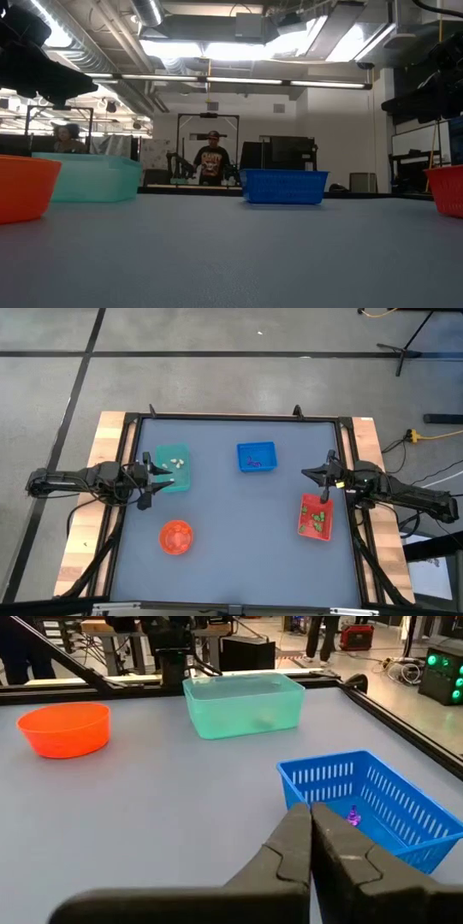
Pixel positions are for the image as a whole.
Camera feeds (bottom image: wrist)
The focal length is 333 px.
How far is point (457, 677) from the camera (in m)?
2.612
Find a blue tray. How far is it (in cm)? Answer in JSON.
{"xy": [374, 804], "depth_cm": 35.2}
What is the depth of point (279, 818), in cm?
33.8
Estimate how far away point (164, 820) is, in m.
0.333
